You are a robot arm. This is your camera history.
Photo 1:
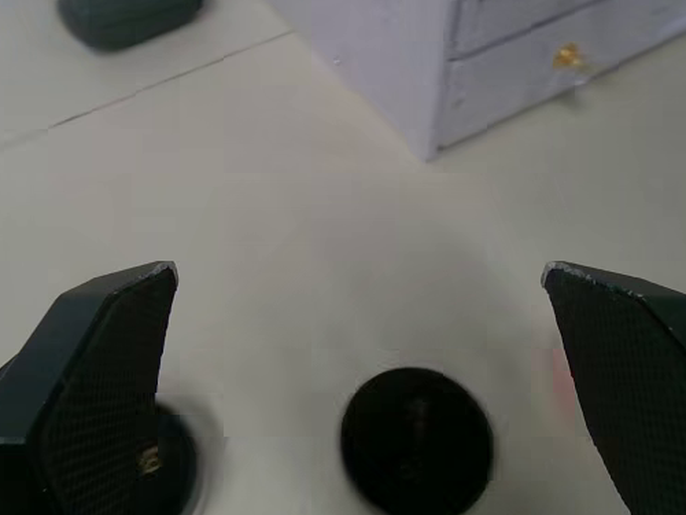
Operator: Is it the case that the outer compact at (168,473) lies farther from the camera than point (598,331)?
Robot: Yep
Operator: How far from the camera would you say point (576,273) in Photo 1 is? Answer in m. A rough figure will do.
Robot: 0.09m from the camera.
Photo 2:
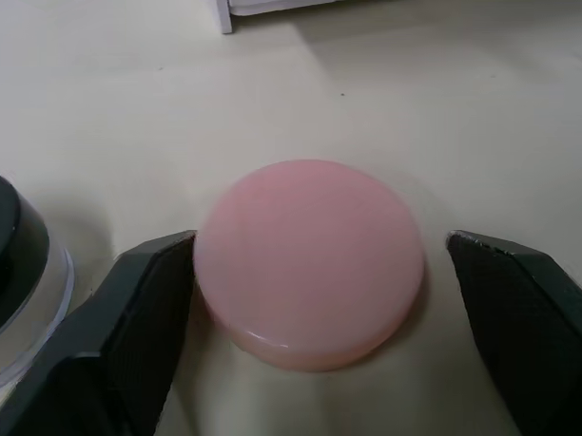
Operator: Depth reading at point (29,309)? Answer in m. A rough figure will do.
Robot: It's 0.08m away.
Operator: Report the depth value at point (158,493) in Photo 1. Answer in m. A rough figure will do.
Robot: Close to 0.19m.
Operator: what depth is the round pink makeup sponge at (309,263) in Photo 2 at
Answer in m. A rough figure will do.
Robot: It's 0.09m away.
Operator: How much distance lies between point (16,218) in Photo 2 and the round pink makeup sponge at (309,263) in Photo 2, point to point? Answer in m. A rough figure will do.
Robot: 0.06m
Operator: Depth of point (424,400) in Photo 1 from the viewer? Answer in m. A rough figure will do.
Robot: I'd say 0.20m.
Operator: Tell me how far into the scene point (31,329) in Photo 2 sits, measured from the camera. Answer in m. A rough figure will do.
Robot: About 0.09m.
